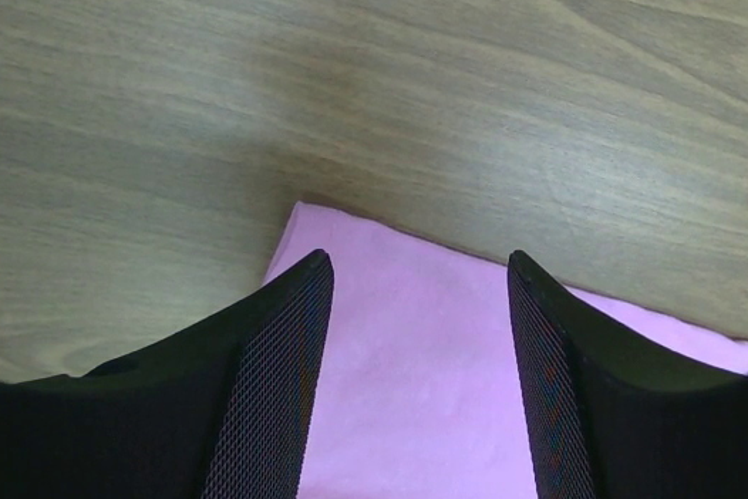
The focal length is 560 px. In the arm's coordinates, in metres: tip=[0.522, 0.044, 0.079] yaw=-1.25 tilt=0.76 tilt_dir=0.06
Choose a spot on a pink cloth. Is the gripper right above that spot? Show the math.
Pink cloth: at (418, 441)
Where the gripper would land: (386, 223)
Offset right in the image ≈ 0.011 m
Offset up in the image ≈ -0.089 m
Image right, in the arm's axes = (cos(yaw), sin(yaw)) = (cos(-1.25), sin(-1.25)) = (0.315, -0.949)
Image up, in the arm's axes = (-sin(yaw), cos(yaw)) = (0.949, 0.315)
Move = offset right × image right + offset up × image up = 0.011 × (0.315, -0.949) + (-0.089) × (0.949, 0.315) = (-0.081, -0.038) m
New position = tip + move = (0.522, 0.044) + (-0.081, -0.038) = (0.441, 0.006) m
Length of the move = √((-0.081)² + (-0.038)²) = 0.089 m
Lined up (within 0.02 m)? 0.089 ≥ 0.02, so no
